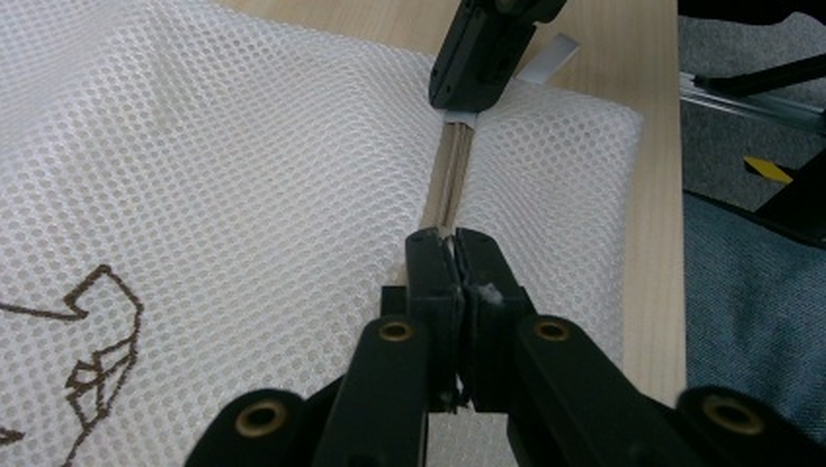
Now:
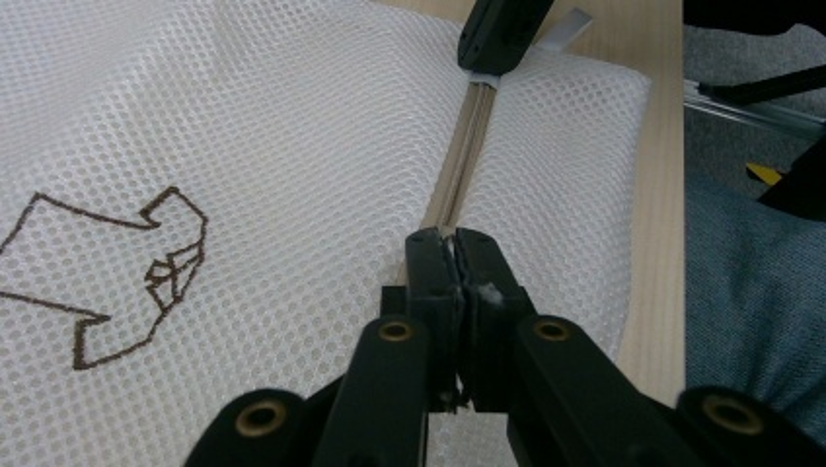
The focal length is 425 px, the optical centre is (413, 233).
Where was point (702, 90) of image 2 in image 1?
[697, 82]
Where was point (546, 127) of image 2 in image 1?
[529, 175]
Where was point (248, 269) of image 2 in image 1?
[189, 363]
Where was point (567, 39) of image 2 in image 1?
[552, 69]
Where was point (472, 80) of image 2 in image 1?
[447, 120]
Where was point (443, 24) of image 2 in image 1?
[412, 57]
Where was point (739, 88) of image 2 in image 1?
[735, 80]
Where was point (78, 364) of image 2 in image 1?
out of view
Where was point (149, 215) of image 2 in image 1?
[74, 301]
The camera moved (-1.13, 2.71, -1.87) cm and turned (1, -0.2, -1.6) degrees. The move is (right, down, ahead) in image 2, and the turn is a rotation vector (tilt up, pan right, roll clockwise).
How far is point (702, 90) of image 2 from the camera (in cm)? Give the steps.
Same point in image 1: (697, 82)
Lens distortion: small
With the camera's turn undone = (697, 82) rotated by (-1, 0.2, 1.6) degrees = (701, 98)
Shift in y = 98 − 90 = 8 px, too small to triangulate
Estimated depth ≈ 109.4 cm
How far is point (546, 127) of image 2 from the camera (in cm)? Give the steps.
Same point in image 1: (529, 175)
Lens distortion: small
With the camera's turn undone = (529, 175) rotated by (-1, 0.2, 1.6) degrees = (532, 186)
Shift in y = 186 − 127 = 59 px
Pixels from centre = 186 − 233 = -47 px
Depth = (focal length × move down − pixels from centre × move ahead) / shift = (425 × 2.71 − (-47) × (-1.87)) / 59 = (1151.75 − 87.89) / 59 = 1063.86 / 59 = 18.0 cm
